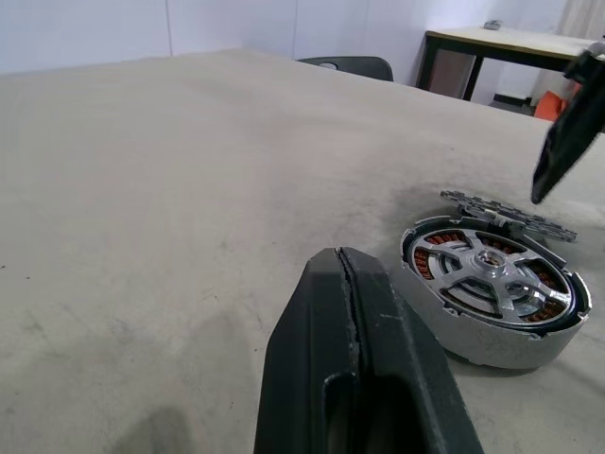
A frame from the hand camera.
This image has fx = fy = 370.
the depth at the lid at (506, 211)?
Around 23.5 centimetres.
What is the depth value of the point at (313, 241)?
Around 23.3 centimetres.
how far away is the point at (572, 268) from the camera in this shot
Around 23.1 centimetres.
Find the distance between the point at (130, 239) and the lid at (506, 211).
Around 23.3 centimetres.
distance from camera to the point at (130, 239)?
Around 21.9 centimetres.
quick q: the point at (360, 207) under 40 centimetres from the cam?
Yep.
